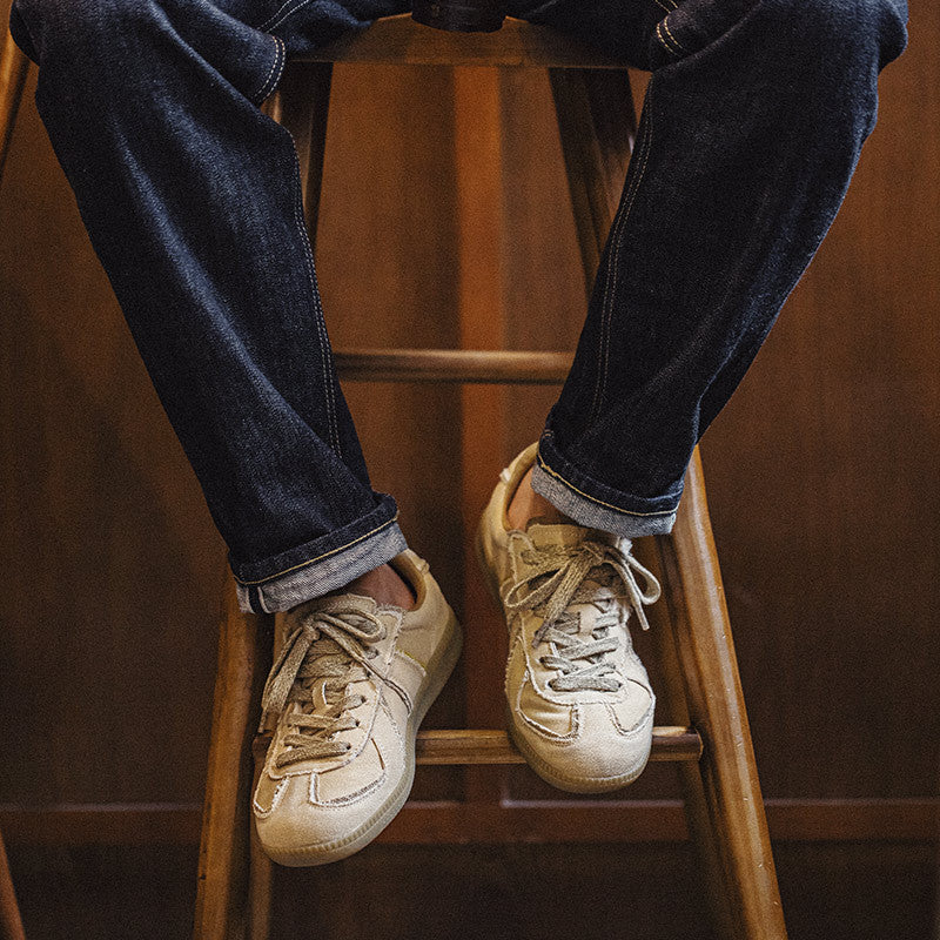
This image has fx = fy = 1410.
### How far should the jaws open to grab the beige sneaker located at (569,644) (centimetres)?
11.6 cm, roughly.

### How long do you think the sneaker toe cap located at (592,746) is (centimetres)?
I'd say 9.7 cm.

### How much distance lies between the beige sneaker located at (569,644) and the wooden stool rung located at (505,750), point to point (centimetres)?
Around 10.0 cm.

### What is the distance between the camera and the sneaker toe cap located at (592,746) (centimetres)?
Somewhere near 108.0 cm.

